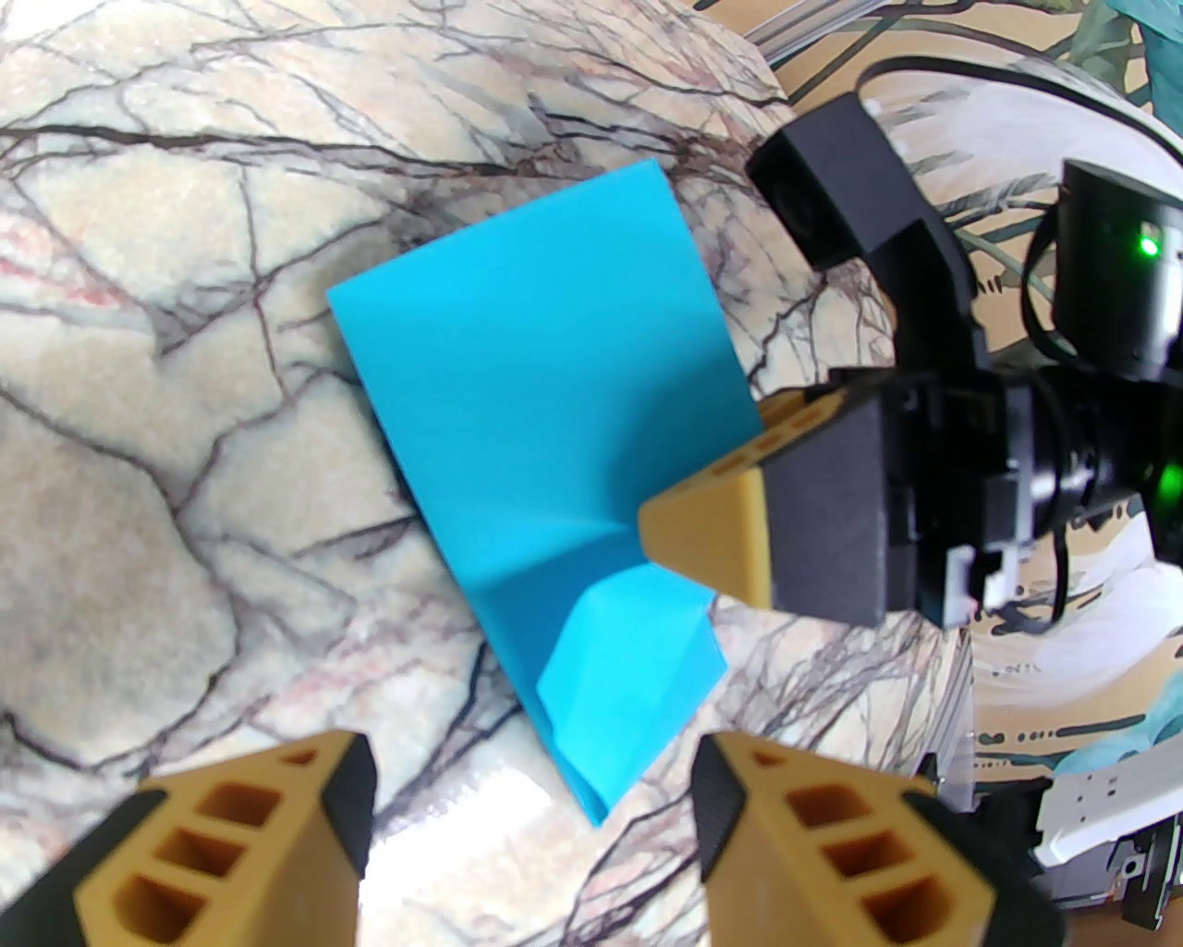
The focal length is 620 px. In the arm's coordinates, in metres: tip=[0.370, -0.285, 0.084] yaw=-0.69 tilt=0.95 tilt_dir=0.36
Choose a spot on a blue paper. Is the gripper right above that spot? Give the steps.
Blue paper: pixel (548, 366)
Spot straight below the gripper: (341, 699)
Error right in the picture ≈ 0.037 m
Error up in the picture ≈ 0.087 m
Picture right, in the arm's axes = (cos(yaw), sin(yaw)) = (cos(-0.69), sin(-0.69)) = (0.771, -0.637)
Picture up, in the arm's axes = (-sin(yaw), cos(yaw)) = (0.637, 0.771)
Move = error right × picture right + error up × picture up = 0.037 × (0.771, -0.637) + 0.087 × (0.637, 0.771) = (0.084, 0.044) m
Target = tip + move = (0.370, -0.285) + (0.084, 0.044) = (0.454, -0.241) m
Length of the move = √(0.084² + 0.044²) = 0.095 m
Lined up (within 0.02 m)? 0.095 ≥ 0.02, so no
